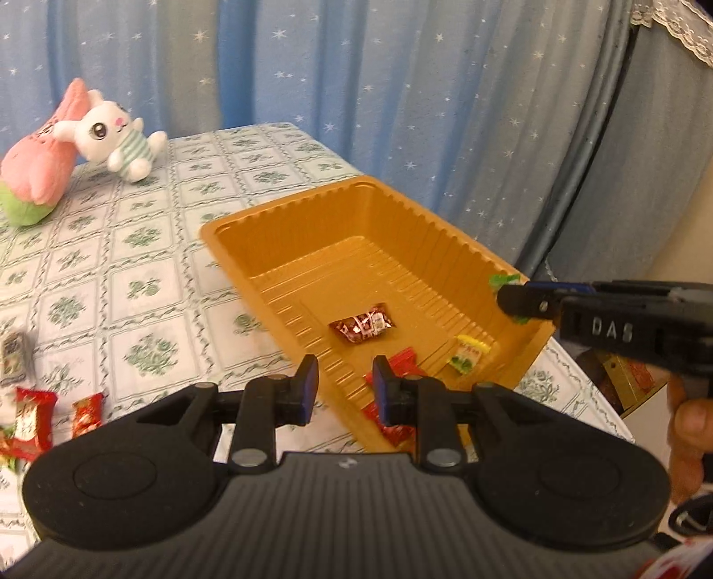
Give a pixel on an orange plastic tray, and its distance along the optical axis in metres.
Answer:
(250, 232), 0.302 metres

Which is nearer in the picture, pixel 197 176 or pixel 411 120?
pixel 197 176

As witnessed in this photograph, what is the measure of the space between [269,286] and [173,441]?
0.856 feet

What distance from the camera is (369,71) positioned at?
0.695m

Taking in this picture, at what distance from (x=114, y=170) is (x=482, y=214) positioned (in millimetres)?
1126

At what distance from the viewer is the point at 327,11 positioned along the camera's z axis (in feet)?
1.856

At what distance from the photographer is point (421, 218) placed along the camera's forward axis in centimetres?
33.2

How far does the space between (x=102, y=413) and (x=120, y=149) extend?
394 millimetres

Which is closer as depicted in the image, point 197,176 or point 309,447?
point 309,447

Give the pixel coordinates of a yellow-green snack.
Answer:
[468,356]

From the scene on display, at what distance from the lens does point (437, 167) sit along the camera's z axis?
2.813ft

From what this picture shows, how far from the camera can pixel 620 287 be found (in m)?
0.145

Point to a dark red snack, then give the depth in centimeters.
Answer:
[362,328], 27.8 centimeters

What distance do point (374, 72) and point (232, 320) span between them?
703 millimetres

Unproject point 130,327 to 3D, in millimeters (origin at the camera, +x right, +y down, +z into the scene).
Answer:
(-199, 41, 258)

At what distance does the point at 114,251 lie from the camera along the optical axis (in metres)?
0.321

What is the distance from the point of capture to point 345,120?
0.801 meters

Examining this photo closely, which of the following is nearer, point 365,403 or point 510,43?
point 365,403

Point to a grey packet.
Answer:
[16, 361]

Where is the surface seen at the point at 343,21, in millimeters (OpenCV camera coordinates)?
(-8, -614, 609)

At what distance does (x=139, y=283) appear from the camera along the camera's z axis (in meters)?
0.296
